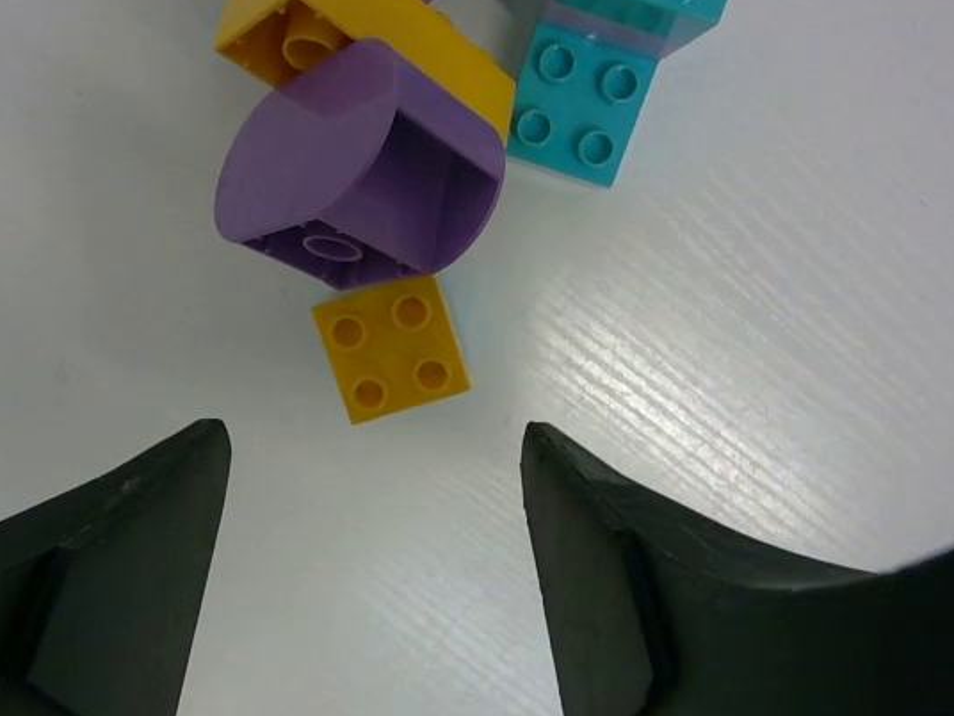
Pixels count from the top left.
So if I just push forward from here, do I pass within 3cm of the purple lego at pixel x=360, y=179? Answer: no
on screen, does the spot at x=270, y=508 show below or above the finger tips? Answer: below
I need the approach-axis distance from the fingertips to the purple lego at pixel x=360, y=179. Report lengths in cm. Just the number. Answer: 2.0
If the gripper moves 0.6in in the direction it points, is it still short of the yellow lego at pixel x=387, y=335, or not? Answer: yes
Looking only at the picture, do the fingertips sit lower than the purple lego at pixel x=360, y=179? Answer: yes
